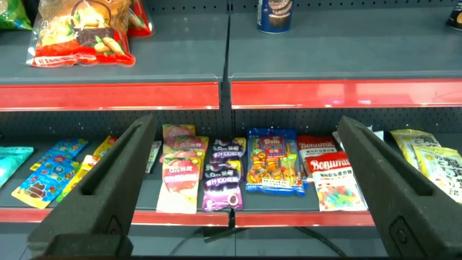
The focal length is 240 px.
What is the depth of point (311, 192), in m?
0.655
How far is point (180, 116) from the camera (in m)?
0.791
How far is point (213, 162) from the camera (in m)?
0.724
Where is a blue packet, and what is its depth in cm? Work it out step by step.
Location: (275, 178)
Endpoints: (248, 160), (299, 162)
Size in pixels = sqrt((299 - 248)**2 + (162 - 160)**2) = 51 px
Actual size ~ 14.7 cm
Distance = focal length * actual size / size in pixels = 240 * 14.7 / 51 = 69.2 cm
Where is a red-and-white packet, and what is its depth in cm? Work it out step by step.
Location: (339, 192)
Endpoints: (328, 153), (344, 210)
Size in pixels = sqrt((344 - 328)**2 + (210 - 153)**2) = 59 px
Actual size ~ 16.5 cm
Distance = focal length * actual size / size in pixels = 240 * 16.5 / 59 = 67.1 cm
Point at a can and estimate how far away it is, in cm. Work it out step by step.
Location: (279, 22)
Endpoints: (258, 16), (291, 16)
Size in pixels = 291 - 258 = 33 px
Actual size ~ 6.2 cm
Distance = focal length * actual size / size in pixels = 240 * 6.2 / 33 = 45.1 cm
